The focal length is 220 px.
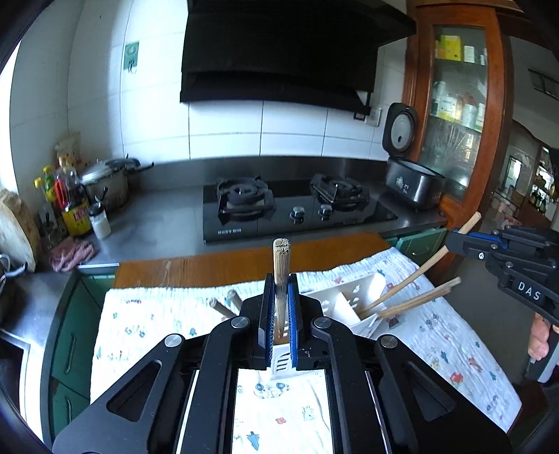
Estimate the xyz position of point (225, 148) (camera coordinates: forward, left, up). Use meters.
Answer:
(0.917, 0.255, 0.355)

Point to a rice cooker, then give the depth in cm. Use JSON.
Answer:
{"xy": [412, 182], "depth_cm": 85.8}

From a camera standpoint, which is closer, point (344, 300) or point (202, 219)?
point (344, 300)

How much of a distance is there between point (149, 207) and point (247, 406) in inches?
29.98

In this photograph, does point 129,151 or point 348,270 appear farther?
point 129,151

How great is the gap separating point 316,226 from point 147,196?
71.9 cm

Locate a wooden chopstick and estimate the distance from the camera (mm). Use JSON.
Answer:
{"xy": [281, 258], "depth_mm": 106}

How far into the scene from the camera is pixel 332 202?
0.861 meters

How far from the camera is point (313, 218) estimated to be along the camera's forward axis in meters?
0.749

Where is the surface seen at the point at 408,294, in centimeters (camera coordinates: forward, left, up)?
(44.0, -30.8, -16.6)

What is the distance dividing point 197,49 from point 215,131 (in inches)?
15.26

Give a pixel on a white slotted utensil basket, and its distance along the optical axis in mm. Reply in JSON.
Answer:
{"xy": [353, 297], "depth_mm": 305}

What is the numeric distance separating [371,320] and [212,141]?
36.08 inches

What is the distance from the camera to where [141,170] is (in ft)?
2.413

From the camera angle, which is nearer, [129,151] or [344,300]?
[344,300]

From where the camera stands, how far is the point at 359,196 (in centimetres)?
89.6

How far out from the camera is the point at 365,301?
12.42 inches

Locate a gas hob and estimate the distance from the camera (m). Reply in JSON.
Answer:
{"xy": [293, 209], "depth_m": 0.736}

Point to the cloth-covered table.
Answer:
[454, 349]

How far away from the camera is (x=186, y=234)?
609mm

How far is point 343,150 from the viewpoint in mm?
1103

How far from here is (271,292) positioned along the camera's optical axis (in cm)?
10.3
